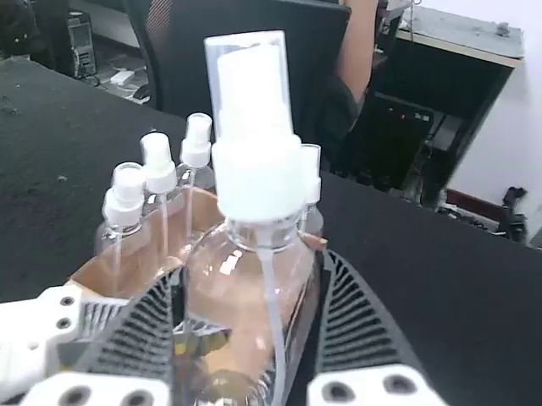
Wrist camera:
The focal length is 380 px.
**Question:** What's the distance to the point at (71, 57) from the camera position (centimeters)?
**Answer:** ~203.1 cm.

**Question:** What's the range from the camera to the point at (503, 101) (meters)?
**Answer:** ~1.403 m.

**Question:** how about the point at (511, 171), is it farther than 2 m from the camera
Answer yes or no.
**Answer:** No.

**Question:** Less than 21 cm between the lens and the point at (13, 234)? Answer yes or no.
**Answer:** No.

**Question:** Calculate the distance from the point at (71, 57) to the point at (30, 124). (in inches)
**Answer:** ~71.7 in.

